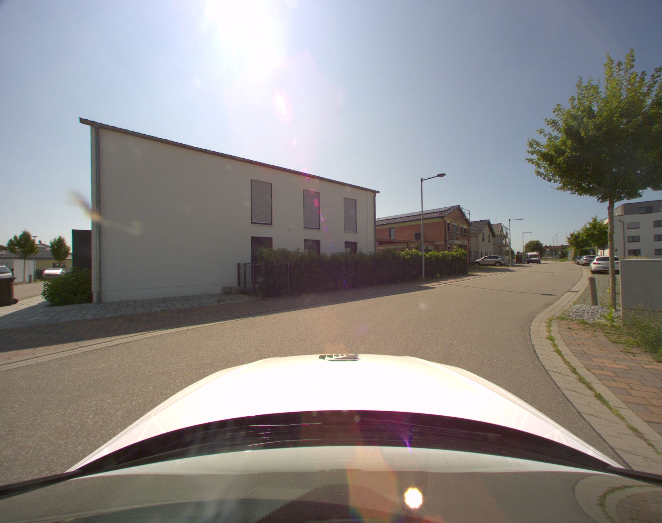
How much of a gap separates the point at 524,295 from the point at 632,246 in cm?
6993

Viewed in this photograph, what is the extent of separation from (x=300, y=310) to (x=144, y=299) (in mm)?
6277

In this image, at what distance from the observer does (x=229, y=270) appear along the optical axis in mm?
11009

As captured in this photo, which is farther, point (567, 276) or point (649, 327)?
point (567, 276)

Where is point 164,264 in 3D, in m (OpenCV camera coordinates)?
(-6.59, 0.18, 9.56)

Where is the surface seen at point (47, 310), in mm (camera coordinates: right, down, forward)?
(-8341, 1445, 7178)

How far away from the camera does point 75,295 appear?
8507 millimetres

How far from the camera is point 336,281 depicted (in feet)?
37.1

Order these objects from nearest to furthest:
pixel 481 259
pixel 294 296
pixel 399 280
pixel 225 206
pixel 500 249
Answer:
pixel 294 296 < pixel 225 206 < pixel 399 280 < pixel 481 259 < pixel 500 249

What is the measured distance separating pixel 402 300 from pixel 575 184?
5709 millimetres

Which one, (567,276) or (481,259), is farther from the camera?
(481,259)

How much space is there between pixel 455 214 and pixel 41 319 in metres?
33.6

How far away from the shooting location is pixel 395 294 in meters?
10.3

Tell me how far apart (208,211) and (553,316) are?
12229 mm

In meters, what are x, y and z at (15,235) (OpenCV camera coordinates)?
(-33.09, -2.47, 25.62)

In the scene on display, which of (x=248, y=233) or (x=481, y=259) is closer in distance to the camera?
(x=248, y=233)

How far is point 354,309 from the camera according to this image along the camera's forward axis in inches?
293

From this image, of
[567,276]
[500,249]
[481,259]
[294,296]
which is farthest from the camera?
[500,249]

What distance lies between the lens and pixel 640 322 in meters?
4.00

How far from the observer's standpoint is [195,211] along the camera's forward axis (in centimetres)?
1021

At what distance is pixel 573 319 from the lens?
592cm

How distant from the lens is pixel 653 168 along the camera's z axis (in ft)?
18.4

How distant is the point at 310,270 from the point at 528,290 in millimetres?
9636
